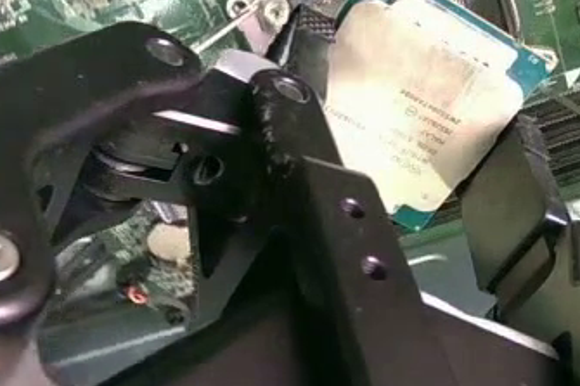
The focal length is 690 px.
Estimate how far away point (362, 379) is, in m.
0.066
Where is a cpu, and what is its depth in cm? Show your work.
Location: (421, 106)
Endpoints: (336, 24), (488, 150)
Size in the image = √((488 - 336)² + (150 - 24)²) = 197 px
Actual size ≈ 4.5 cm
Depth = focal length × actual size / size in the image = 690 × 4.5 / 197 = 15.8 cm
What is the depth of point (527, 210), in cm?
13.6
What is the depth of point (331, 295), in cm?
7.5
